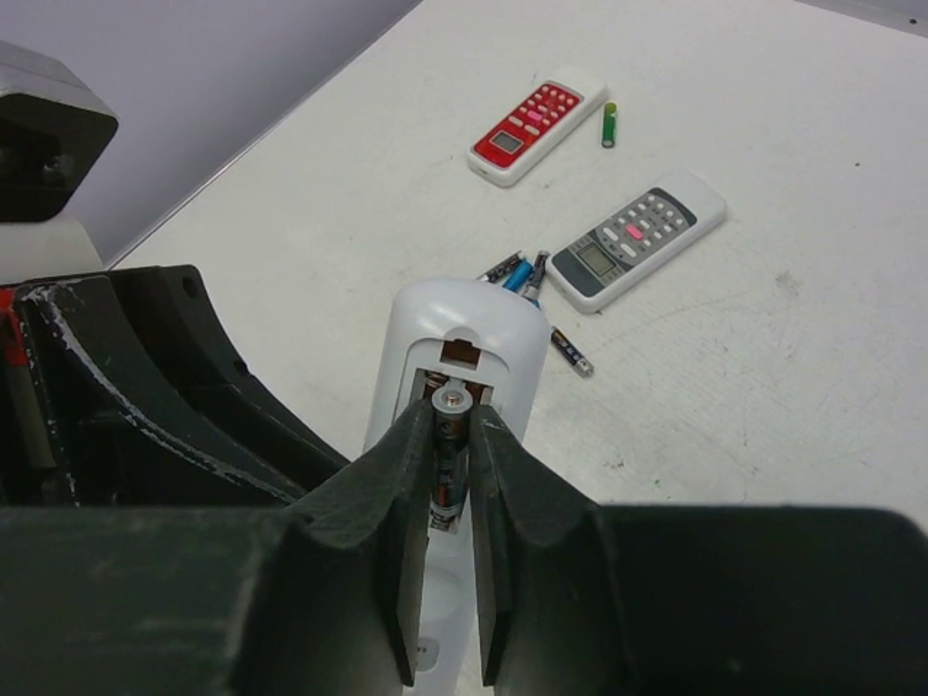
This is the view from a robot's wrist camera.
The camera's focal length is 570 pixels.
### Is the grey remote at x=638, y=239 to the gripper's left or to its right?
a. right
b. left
a. right

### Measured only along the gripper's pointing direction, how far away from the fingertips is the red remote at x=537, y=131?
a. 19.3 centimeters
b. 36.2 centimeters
b. 36.2 centimeters

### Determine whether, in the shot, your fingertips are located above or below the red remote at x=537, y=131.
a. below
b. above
a. below

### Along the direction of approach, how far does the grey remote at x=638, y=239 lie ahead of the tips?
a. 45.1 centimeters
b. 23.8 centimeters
b. 23.8 centimeters

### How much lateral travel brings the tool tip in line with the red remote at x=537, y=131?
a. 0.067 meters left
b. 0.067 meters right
b. 0.067 meters right

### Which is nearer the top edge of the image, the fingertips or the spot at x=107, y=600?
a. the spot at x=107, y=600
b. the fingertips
b. the fingertips

